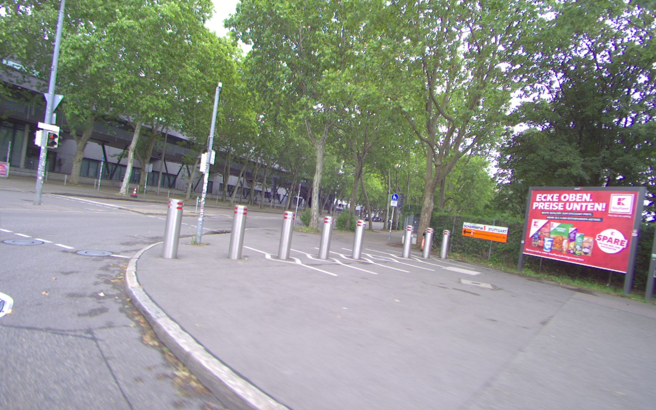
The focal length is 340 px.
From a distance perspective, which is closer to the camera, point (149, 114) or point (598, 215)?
point (598, 215)

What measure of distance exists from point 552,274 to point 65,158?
5821 centimetres

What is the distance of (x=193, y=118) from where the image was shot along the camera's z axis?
29.2 meters

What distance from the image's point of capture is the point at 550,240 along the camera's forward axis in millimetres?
13199

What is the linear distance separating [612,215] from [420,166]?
4848 cm

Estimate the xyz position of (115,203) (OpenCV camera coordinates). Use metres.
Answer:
(-13.89, -0.65, 21.87)

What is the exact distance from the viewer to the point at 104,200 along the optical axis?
2352 centimetres

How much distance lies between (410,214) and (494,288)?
14.0 meters

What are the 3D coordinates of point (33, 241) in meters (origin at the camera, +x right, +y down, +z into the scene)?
(-6.68, 0.59, 7.62)

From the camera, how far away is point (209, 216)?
2262 cm

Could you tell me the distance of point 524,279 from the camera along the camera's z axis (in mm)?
12122

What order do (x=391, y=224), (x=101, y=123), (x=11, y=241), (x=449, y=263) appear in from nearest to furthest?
(x=11, y=241) → (x=449, y=263) → (x=101, y=123) → (x=391, y=224)

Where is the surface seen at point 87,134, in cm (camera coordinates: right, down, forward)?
(-2324, -742, 3246)

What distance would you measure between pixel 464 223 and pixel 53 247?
17355 millimetres

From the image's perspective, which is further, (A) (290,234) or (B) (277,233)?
(B) (277,233)

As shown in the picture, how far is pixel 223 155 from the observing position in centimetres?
5193

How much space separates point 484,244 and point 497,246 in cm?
71

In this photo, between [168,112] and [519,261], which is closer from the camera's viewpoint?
[519,261]

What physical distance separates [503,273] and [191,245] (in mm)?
11434

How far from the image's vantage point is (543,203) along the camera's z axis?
1364 cm

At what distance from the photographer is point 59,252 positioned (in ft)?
23.0

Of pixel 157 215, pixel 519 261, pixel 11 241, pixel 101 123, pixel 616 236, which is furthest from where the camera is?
pixel 101 123

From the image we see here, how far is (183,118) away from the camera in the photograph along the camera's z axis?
30.7 meters
